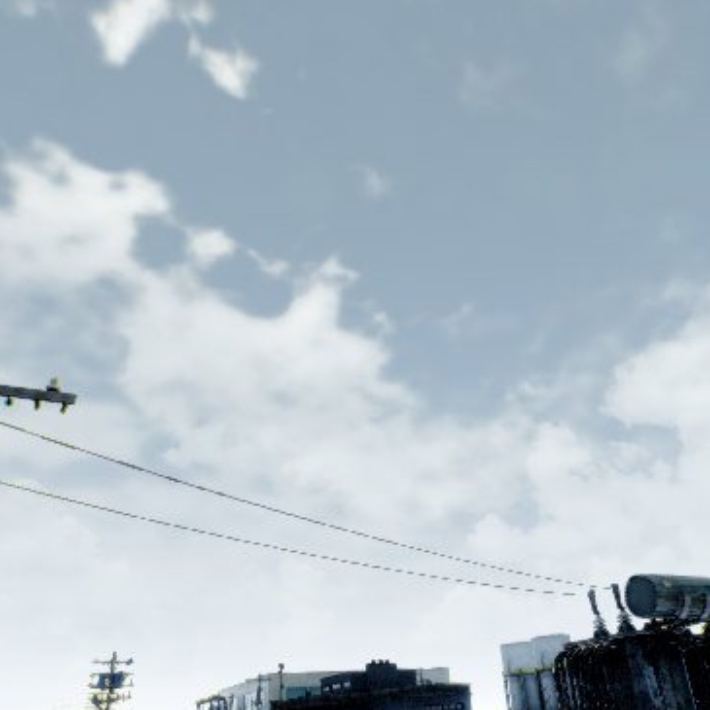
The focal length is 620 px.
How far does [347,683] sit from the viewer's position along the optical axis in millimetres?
42621

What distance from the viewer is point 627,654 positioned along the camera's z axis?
11265 mm

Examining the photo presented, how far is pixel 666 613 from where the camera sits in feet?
35.0

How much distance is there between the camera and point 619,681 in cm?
1129

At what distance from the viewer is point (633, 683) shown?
11.0m

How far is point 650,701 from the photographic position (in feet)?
34.8

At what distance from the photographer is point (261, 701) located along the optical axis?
2287 inches

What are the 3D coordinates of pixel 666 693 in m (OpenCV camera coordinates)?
(5.76, 6.31, 10.57)

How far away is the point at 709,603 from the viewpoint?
10.8 meters

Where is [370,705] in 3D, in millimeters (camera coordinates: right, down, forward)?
(1143, 23912, 39565)

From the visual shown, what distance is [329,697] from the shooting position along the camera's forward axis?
39.7 meters
